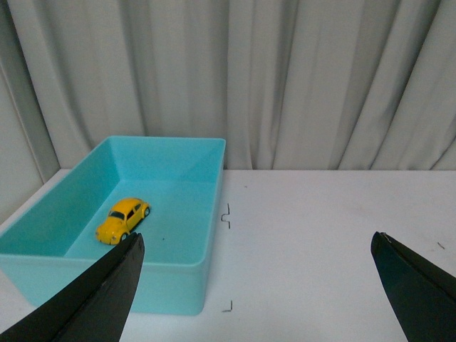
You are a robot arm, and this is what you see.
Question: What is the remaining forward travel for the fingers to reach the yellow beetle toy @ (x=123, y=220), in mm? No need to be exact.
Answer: 262 mm.

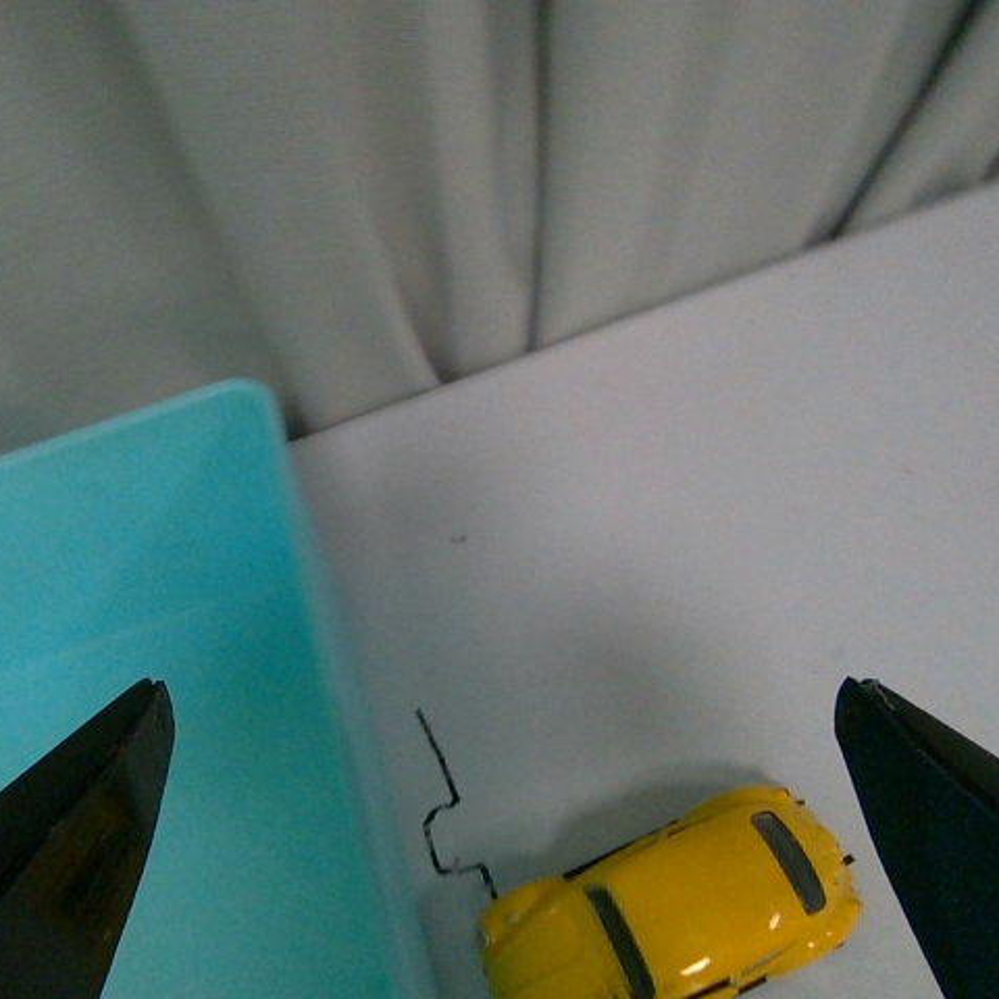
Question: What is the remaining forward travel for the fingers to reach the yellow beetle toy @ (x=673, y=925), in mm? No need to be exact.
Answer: 49 mm.

